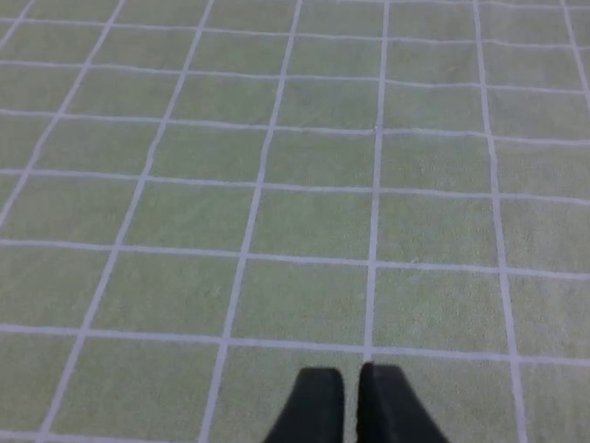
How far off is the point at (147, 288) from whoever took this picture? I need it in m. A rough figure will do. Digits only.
0.29
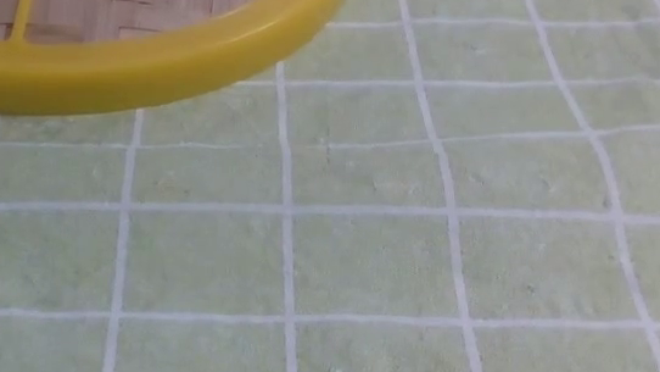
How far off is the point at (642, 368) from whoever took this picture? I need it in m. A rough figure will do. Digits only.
0.30
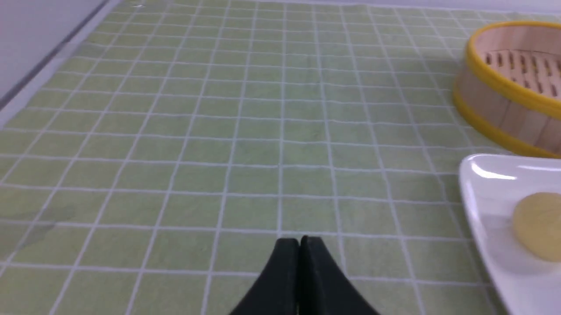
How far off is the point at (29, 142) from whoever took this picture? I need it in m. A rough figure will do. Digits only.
0.39
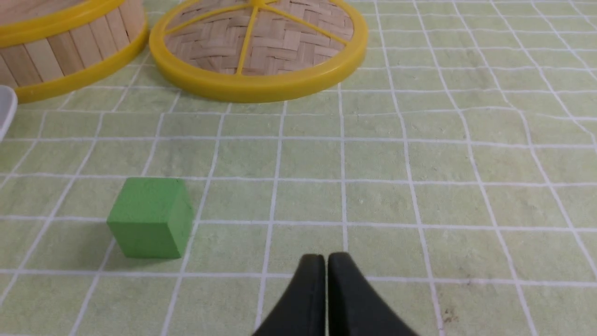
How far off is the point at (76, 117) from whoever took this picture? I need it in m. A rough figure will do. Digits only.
0.36
